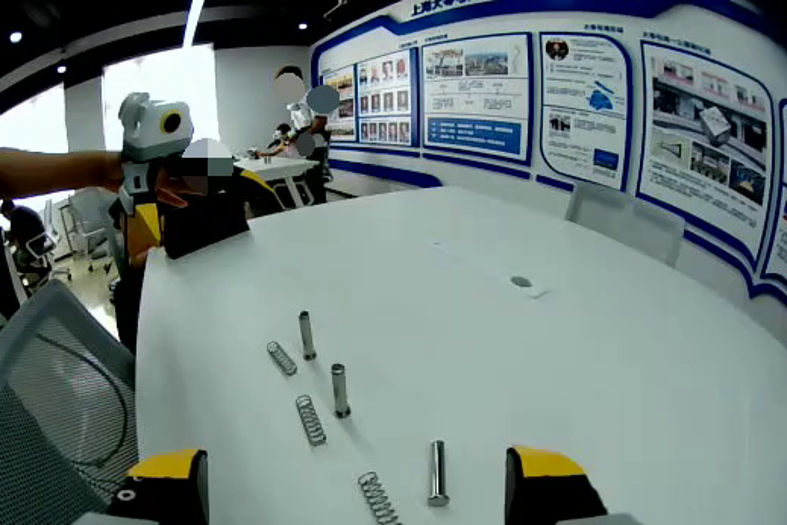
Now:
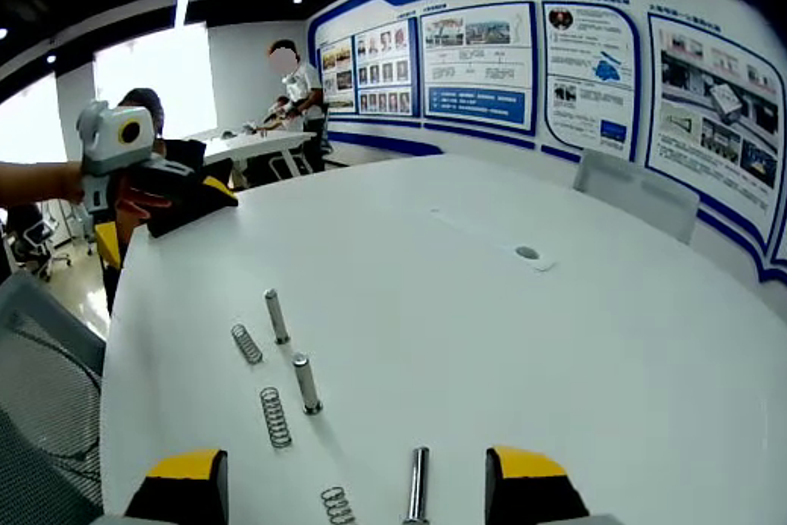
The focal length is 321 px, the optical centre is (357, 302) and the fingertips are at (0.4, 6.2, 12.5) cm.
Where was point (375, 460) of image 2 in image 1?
[398, 453]
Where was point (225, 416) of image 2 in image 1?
[263, 420]
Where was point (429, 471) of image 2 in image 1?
[446, 459]
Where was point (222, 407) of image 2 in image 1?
[260, 413]
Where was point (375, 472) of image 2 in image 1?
[400, 462]
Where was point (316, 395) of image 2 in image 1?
[346, 401]
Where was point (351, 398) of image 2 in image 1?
[374, 404]
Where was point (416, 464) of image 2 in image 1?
[434, 454]
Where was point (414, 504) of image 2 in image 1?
[435, 486]
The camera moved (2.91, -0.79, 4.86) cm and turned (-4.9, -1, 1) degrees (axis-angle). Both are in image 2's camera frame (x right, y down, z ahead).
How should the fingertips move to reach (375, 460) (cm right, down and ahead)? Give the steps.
In image 1: (398, 453)
Lens distortion: small
With the camera's turn undone = (398, 453) rotated by (4.9, 1, -1) degrees = (404, 420)
Disparity in y = 420 - 460 = -40 px
Pixels from centre = 420 - 302 = 118 px
Depth = (focal length * move down - pixels from centre * move ahead) / disparity = (321 * (-0.79) - 118 * 4.86) / (-40) = (-253.59 - 573.48) / (-40) = -827.07 / (-40) = 20.7 cm
Right of the camera ≈ 1.3 cm
Down from the camera ≈ 11.2 cm
From the fingertips = (right, down, depth) - fingertips = (1.3, 11.2, 20.7) - (0.4, 6.2, 12.5) = (0.9, 5.0, 8.2) cm
Between the fingers? no
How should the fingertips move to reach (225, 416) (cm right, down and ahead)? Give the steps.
In image 1: (263, 420)
Lens distortion: too large to triangulate
Depth by eye ≈ 24.2 cm
Right of the camera ≈ -11.2 cm
Down from the camera ≈ 9.6 cm
From the fingertips = (right, down, depth) - fingertips = (-11.2, 9.6, 24.2) - (0.4, 6.2, 12.5) = (-11.6, 3.4, 11.7) cm
Between the fingers? no
